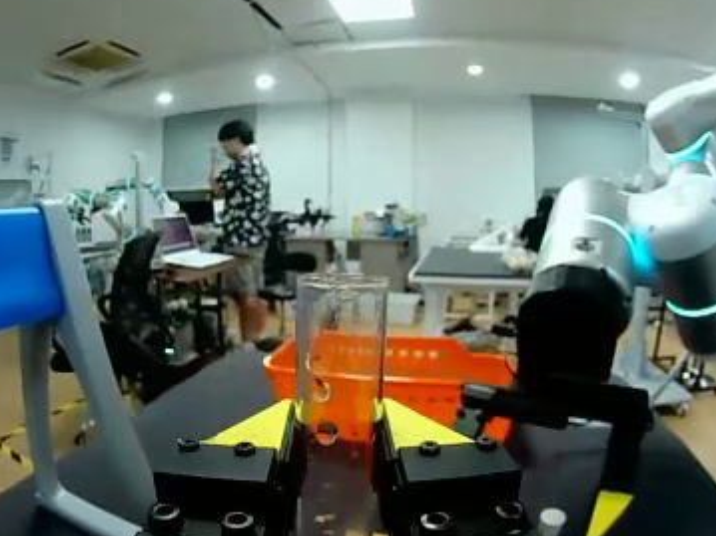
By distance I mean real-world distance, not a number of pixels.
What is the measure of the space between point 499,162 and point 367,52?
2.26 meters

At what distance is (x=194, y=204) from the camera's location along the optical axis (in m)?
5.71

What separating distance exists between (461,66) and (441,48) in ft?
1.95

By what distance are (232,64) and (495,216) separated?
139.74 inches

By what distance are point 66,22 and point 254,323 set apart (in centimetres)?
287.8

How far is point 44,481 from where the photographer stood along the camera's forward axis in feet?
0.85

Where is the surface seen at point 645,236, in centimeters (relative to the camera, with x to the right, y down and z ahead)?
(26.2, -2.5, 32.2)

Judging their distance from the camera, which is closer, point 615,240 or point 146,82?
point 615,240

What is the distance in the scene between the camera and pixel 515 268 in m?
1.75

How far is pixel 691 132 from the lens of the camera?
19.65 inches

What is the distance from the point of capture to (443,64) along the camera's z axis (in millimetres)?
3979

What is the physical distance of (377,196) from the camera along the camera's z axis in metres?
5.26

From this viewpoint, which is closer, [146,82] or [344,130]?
[146,82]

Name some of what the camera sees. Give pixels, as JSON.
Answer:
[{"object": "test tube", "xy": [342, 383]}]

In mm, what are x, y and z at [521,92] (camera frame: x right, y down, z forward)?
(2109, -2197, 4782)

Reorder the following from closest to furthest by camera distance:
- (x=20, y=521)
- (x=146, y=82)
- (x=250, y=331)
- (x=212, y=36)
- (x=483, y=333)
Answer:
(x=20, y=521)
(x=483, y=333)
(x=250, y=331)
(x=212, y=36)
(x=146, y=82)

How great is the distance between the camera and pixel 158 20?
2753 mm

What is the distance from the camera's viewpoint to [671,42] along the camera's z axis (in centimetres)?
270.2
